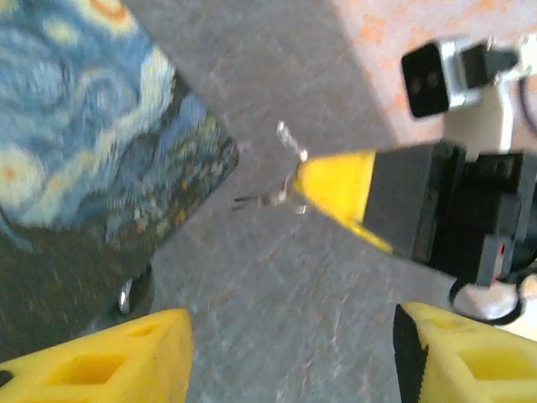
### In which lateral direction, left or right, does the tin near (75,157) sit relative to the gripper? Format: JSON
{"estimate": "left"}

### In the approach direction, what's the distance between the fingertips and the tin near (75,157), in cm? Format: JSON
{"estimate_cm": 7.9}

